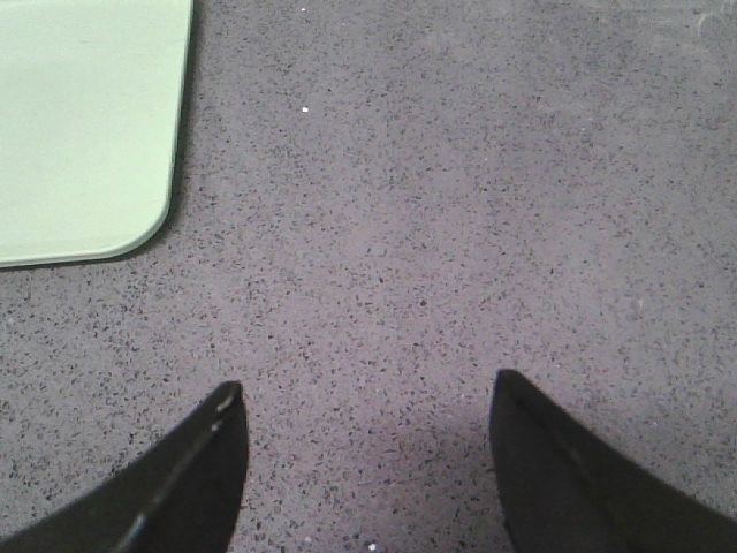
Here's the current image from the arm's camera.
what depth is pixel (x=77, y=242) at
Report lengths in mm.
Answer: Depth: 326 millimetres.
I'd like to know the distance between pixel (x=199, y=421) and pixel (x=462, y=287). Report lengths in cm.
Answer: About 22.7 centimetres.
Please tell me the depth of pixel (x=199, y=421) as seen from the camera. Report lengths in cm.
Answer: Maybe 9.5 centimetres.
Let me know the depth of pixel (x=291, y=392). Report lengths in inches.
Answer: Around 11.0 inches.
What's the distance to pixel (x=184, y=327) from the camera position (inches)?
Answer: About 11.8 inches.
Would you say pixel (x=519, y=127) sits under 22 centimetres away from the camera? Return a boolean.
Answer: false
